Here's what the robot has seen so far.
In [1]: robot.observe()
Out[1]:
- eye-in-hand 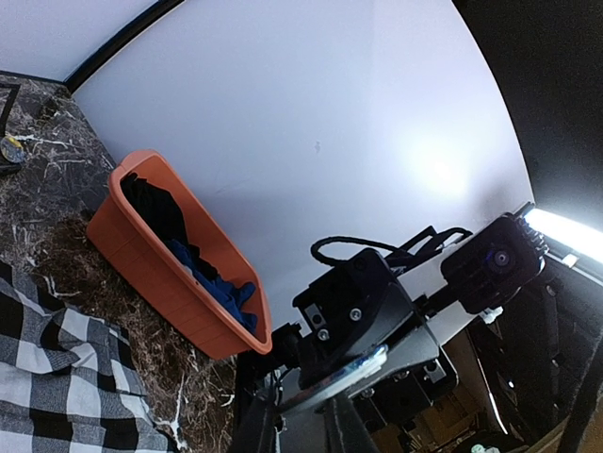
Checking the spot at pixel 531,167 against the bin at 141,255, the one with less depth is the bin at 141,255.
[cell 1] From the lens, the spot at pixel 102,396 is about 255 millimeters away.
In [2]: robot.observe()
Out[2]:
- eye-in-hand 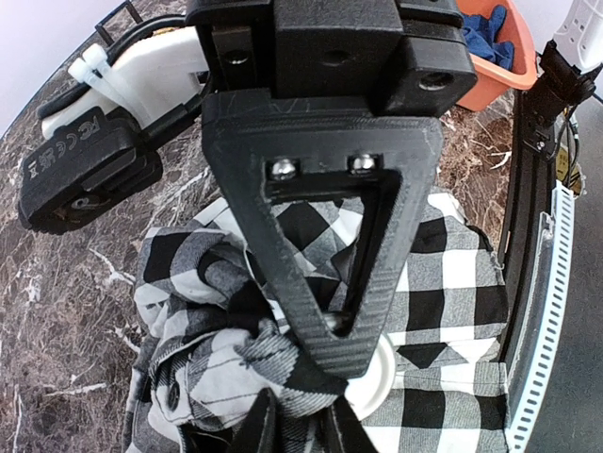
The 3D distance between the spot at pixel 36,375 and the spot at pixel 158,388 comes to 280 millimeters.
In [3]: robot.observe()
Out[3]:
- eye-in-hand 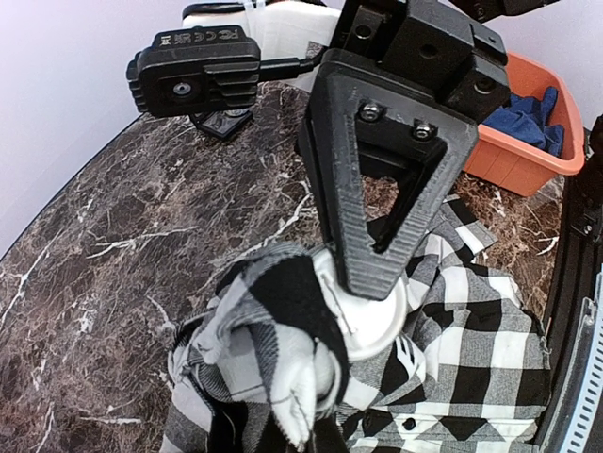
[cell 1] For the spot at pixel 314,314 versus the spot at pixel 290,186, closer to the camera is the spot at pixel 314,314.
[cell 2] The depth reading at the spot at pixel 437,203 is 316 millimeters.
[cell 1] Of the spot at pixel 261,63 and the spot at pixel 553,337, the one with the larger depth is the spot at pixel 553,337.
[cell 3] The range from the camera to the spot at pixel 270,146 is 459 millimeters.
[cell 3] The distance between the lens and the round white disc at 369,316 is 103 millimeters.
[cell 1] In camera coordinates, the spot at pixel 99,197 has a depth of 498 millimeters.
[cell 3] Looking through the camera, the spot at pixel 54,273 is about 371 millimeters away.
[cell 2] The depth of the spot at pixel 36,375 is 252 millimeters.
